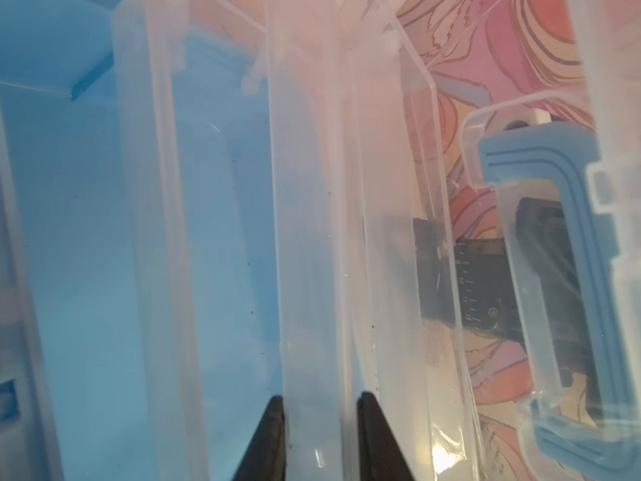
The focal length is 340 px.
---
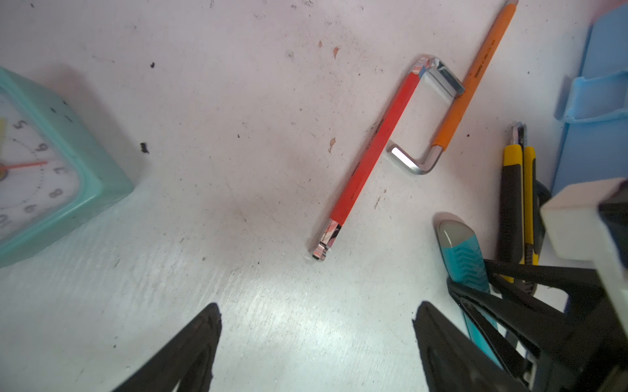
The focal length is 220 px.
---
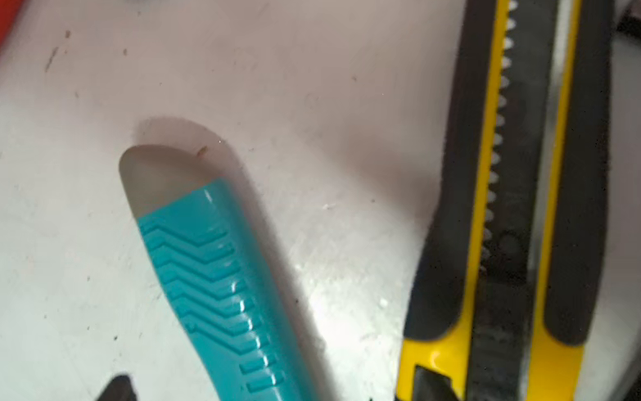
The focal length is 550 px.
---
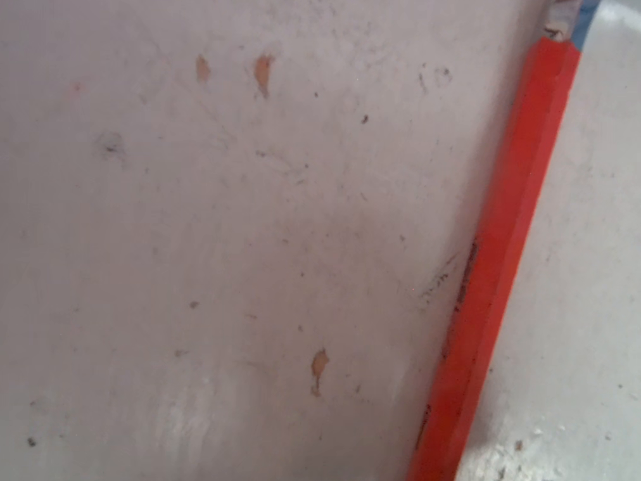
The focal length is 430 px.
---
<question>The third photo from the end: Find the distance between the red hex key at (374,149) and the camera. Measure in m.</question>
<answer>The red hex key at (374,149) lies at roughly 0.16 metres from the camera.</answer>
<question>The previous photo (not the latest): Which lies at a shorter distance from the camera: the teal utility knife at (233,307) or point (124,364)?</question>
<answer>Weighing the teal utility knife at (233,307) against point (124,364) for camera distance, the nearer is the teal utility knife at (233,307).</answer>
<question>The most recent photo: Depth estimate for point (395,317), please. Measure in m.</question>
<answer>Seen from the camera, point (395,317) lies at a depth of 0.10 metres.</answer>
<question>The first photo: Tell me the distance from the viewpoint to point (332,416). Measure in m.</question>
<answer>The depth of point (332,416) is 0.08 metres.</answer>
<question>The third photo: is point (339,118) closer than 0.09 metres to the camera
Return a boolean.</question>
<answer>False</answer>
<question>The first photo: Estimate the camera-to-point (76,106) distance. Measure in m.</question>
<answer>The distance from the camera to point (76,106) is 0.14 metres.</answer>
